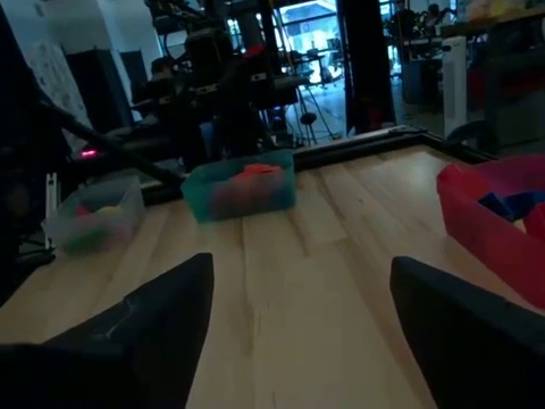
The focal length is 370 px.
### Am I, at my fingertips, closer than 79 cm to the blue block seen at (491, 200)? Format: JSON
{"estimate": true}

